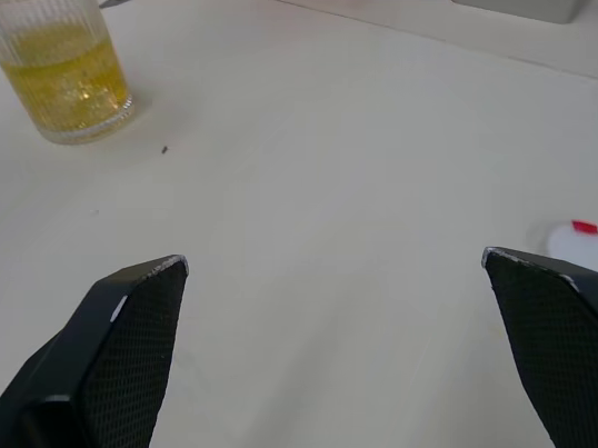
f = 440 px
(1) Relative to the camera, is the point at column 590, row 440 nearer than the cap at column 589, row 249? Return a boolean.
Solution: true
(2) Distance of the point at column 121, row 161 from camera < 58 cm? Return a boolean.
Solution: true
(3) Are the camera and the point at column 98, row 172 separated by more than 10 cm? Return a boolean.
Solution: true
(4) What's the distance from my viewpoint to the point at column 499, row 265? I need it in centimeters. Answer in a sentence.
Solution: The point at column 499, row 265 is at a depth of 9.8 cm.
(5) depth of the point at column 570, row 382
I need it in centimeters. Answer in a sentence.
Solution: The distance from the camera to the point at column 570, row 382 is 7.2 cm.
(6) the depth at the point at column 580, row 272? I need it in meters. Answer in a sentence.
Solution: The point at column 580, row 272 sits 0.074 m from the camera.
